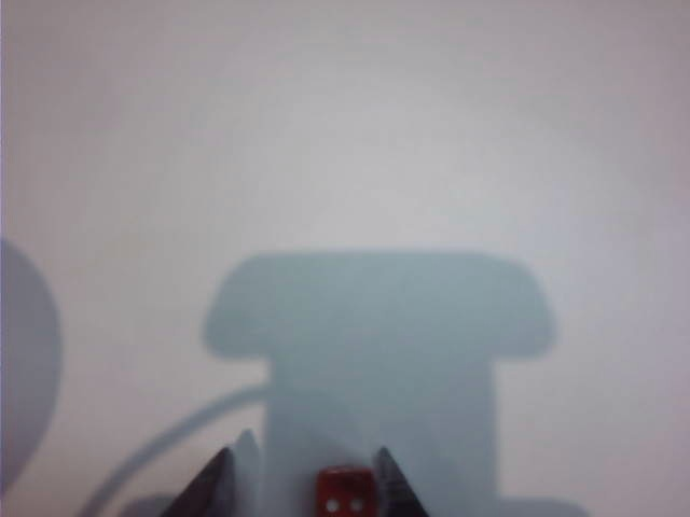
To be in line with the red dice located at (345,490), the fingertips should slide 8 mm to the right.
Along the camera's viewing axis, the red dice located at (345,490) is 107 mm out.
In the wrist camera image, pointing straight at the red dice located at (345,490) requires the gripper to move down.
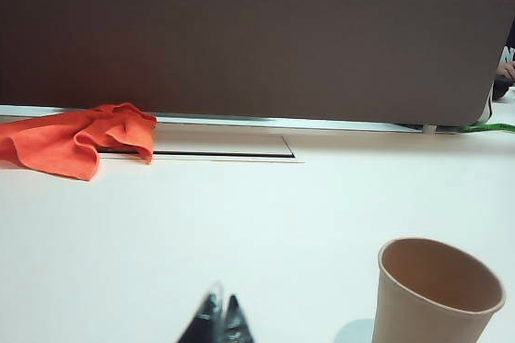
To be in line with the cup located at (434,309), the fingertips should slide 107 mm to the right.
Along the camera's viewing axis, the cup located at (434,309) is 240 mm out.
